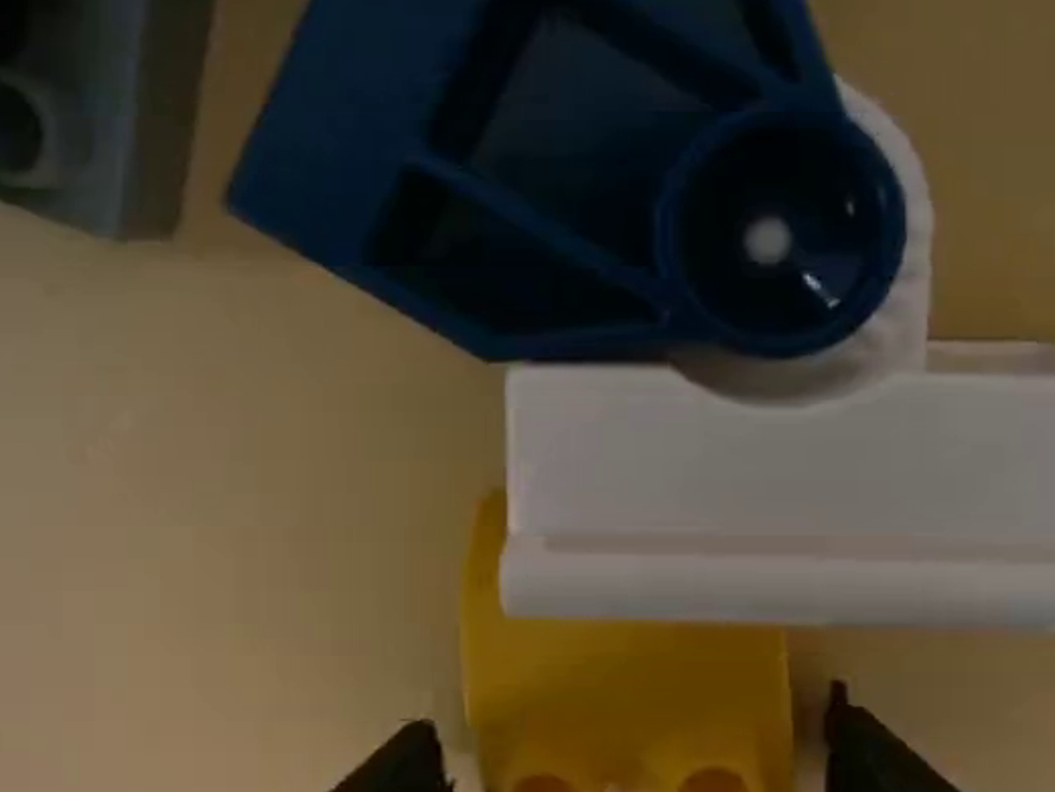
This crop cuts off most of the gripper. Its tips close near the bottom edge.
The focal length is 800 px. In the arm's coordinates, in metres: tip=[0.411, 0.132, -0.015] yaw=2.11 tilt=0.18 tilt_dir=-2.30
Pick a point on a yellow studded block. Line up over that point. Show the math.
Yellow studded block: pixel (636, 754)
Going straight down, the gripper lands at: (636, 756)
Gap right in the image ≈ 0.001 m
Gap up in the image ≈ 0.011 m
Image right, in the arm's axes = (cos(yaw), sin(yaw)) = (cos(2.11), sin(2.11)) = (-0.513, 0.858)
Image up, in the arm's axes = (-sin(yaw), cos(yaw)) = (-0.858, -0.513)
Move = gap right × image right + gap up × image up = 0.001 × (-0.513, 0.858) + 0.011 × (-0.858, -0.513) = (-0.010, -0.005) m
Target = tip + move = (0.411, 0.132) + (-0.010, -0.005) = (0.401, 0.127) m
Distance to move = √((-0.010)² + (-0.005)²) = 0.011 m
Lined up before the move (within 0.02 m)? 0.011 < 0.02, so yes
